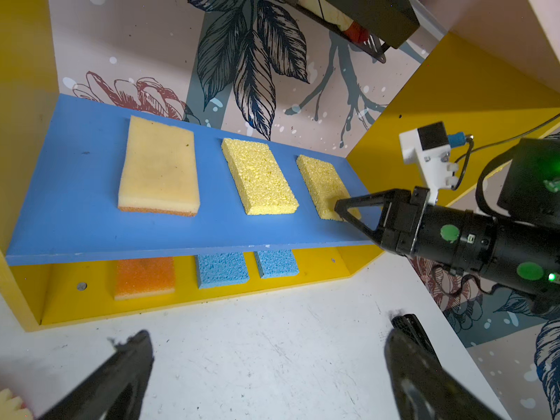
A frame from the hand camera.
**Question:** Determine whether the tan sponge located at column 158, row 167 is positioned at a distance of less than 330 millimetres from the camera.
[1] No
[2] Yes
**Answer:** 2

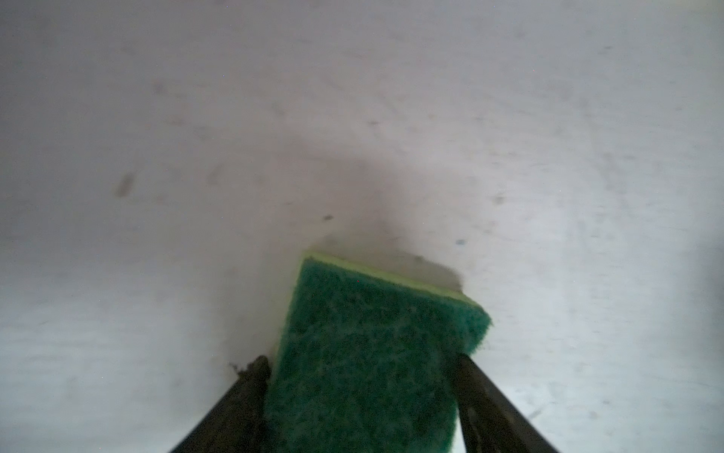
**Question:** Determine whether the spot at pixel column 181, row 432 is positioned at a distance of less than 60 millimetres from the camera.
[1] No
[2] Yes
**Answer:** 1

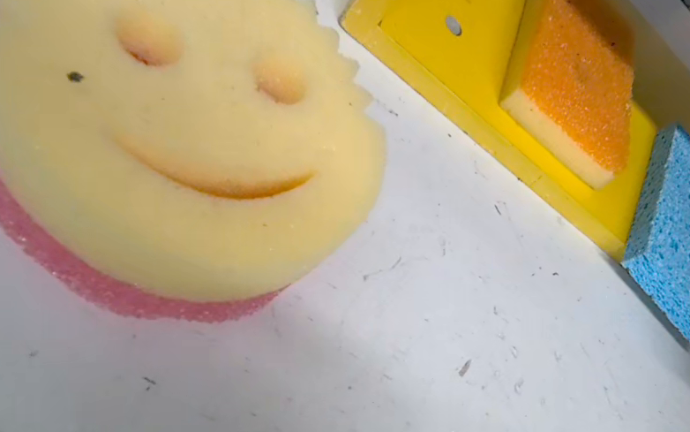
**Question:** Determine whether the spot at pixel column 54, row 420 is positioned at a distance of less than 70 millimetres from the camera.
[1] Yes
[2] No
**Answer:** 2

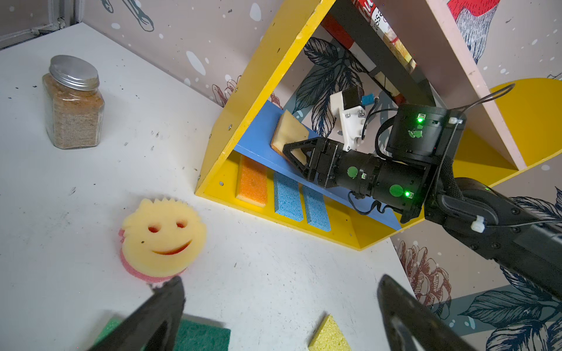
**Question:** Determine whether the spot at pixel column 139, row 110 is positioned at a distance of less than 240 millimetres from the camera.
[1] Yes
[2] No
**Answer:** 2

